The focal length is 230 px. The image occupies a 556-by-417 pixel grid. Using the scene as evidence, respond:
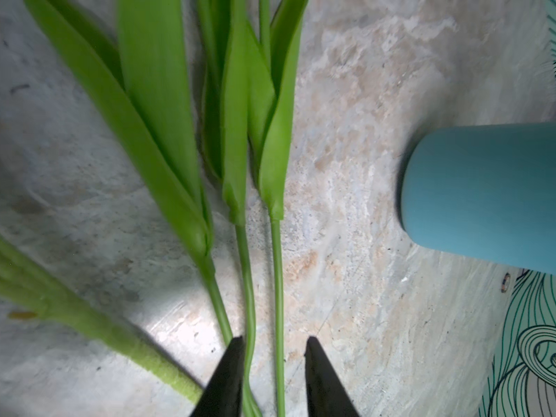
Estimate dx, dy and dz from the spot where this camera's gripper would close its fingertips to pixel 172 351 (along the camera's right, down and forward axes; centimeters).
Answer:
(-5.0, 1.4, 1.9)

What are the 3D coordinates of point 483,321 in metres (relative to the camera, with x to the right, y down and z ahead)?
(0.390, 0.201, 0.446)

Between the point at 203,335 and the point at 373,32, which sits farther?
the point at 373,32

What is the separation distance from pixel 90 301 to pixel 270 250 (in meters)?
0.085

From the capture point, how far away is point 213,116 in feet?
0.330

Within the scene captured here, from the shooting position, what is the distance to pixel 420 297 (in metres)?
0.267

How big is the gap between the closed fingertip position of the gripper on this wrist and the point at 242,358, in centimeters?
1.4

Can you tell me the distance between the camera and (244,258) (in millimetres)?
123

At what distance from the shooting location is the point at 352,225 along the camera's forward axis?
0.179 meters

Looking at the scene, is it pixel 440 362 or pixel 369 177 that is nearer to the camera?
pixel 369 177

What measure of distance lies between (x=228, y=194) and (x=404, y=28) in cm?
18.4

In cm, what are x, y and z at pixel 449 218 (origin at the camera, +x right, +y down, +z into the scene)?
(12.7, 0.7, 17.5)

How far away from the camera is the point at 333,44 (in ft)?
0.470

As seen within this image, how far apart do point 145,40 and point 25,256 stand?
0.072 metres

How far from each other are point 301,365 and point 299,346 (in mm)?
16

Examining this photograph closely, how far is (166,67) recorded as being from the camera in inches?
2.91

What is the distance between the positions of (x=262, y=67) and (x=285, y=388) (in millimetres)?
187

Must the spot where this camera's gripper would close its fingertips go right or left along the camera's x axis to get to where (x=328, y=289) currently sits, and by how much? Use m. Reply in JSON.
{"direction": "right", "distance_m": 0.039}

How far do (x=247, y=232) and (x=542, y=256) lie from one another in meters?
0.182

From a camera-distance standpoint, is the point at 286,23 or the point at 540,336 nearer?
the point at 286,23

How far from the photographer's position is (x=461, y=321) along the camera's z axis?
370mm

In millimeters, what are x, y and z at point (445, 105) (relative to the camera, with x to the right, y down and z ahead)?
(164, -95, 233)

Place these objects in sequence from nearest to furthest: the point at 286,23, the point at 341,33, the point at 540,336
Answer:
the point at 286,23 < the point at 341,33 < the point at 540,336

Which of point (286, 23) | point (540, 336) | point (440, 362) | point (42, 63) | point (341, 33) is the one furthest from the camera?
point (540, 336)

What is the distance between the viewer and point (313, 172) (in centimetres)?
14.9

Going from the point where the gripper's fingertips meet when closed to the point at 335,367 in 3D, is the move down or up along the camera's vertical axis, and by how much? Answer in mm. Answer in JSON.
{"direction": "down", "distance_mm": 72}

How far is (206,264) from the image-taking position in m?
0.105
